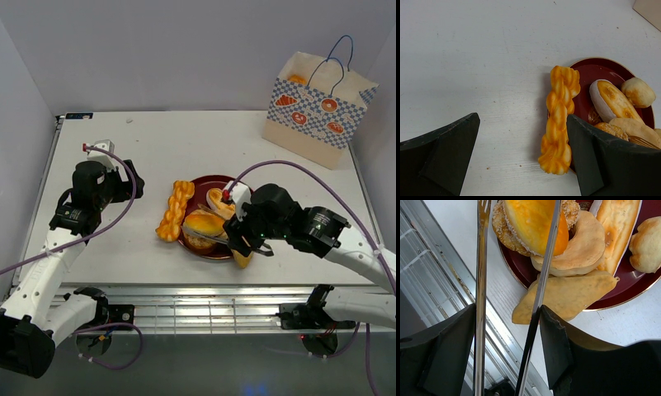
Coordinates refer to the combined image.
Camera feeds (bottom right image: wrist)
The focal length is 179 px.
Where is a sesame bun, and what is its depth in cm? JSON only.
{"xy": [501, 227], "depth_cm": 24.3}
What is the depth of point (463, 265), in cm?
34.5
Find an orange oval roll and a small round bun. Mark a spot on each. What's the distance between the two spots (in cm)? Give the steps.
Orange oval roll: at (533, 208), depth: about 19.3 cm
Small round bun: at (647, 245), depth: about 24.5 cm
Difference in the image plane: about 16.6 cm
Depth difference = 24.5 - 19.3 = 5.2 cm
Straight-line distance = sqrt(difference in the image plane^2 + depth difference^2) = sqrt(16.6^2 + 5.2^2) = 17.4 cm
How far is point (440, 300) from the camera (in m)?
0.354
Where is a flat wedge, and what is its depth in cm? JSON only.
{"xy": [569, 298], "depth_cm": 25.2}
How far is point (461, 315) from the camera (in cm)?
11.5
